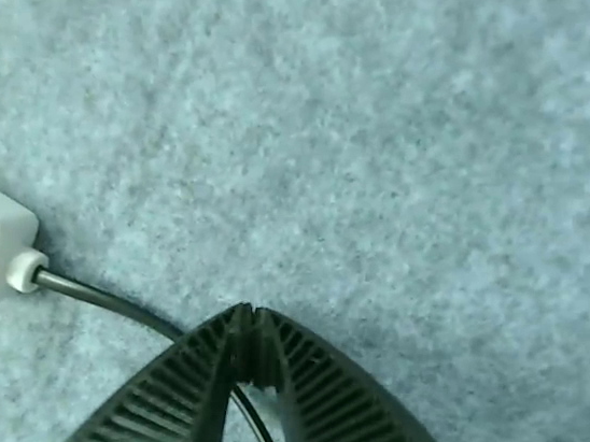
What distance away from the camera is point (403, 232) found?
0.121 meters

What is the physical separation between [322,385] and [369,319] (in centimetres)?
3.3

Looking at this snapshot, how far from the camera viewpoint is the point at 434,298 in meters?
0.121

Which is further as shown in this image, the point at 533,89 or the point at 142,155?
the point at 142,155

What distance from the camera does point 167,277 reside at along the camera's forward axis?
13.5 cm

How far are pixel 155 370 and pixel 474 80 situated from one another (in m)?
0.096

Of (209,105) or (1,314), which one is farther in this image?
(1,314)

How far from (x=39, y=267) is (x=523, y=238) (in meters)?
0.129

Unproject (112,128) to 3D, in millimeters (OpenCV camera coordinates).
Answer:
(-50, -26, 135)

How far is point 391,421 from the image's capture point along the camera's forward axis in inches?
3.36

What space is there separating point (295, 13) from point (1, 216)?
0.094 m

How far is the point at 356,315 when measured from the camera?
4.94 inches

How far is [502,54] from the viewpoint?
0.372 feet

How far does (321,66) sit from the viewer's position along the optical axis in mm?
122

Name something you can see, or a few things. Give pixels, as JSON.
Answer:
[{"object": "black cord", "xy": [109, 300]}]

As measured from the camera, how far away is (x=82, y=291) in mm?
136

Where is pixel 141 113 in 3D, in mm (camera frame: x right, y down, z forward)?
(-42, -29, 132)

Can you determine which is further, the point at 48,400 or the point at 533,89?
the point at 48,400
